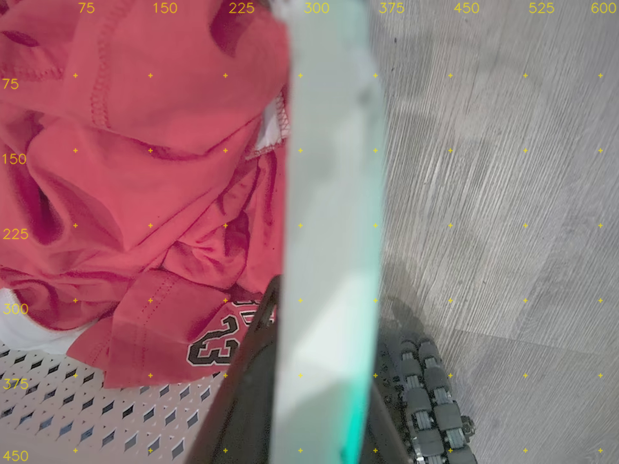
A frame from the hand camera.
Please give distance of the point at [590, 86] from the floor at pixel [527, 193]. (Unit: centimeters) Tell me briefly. I get 12.3 cm.
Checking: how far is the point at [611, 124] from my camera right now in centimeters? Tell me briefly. Looks like 33.7 cm.
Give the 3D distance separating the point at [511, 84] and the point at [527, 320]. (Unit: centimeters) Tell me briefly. About 27.8 cm.
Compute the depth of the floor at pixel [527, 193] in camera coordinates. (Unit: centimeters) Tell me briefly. 36.7 cm from the camera.
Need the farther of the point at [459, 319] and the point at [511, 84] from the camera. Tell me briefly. I'd go with the point at [459, 319].
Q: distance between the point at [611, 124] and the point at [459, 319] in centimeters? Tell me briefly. Around 27.0 cm, point to point.
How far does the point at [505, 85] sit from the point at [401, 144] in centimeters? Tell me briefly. 12.0 cm or so.
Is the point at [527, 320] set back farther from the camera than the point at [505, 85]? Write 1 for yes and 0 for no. 1
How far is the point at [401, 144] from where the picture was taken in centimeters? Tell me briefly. 36.4 cm or so.
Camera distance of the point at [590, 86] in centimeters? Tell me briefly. It's roughly 32.9 cm from the lens.
